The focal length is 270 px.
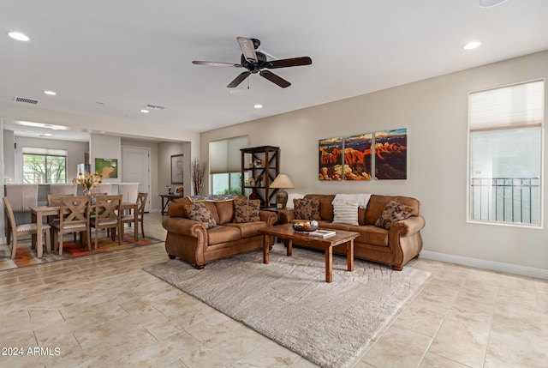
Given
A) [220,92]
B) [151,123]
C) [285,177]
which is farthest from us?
[151,123]

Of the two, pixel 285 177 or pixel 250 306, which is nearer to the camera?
pixel 250 306

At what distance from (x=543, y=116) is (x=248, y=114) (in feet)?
16.2

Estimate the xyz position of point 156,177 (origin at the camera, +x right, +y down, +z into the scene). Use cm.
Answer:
(-442, -23, 1029)

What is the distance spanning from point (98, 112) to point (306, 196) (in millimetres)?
4886

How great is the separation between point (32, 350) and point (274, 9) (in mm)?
3273

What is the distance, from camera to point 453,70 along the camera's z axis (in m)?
3.84

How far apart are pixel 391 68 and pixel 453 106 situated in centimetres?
110

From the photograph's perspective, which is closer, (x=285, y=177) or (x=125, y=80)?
(x=125, y=80)

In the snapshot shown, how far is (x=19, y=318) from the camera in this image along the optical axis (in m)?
2.40

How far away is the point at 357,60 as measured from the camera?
3480mm

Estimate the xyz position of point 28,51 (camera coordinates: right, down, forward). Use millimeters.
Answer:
(-2849, -1541, 3180)

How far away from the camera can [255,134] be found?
6.82m

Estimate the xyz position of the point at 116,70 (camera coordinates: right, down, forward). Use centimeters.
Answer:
(-216, -155, 376)

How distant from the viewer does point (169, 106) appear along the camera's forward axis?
18.4 ft

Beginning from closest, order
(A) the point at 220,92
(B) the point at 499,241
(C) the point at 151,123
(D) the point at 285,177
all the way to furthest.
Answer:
1. (B) the point at 499,241
2. (A) the point at 220,92
3. (D) the point at 285,177
4. (C) the point at 151,123

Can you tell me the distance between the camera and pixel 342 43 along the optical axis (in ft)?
10.00

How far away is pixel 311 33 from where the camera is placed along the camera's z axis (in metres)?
2.84

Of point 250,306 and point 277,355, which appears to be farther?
point 250,306

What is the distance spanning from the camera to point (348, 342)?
79.4 inches

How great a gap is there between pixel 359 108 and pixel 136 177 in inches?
317

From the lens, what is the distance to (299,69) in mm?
3723

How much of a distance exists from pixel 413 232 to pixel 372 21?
8.79ft
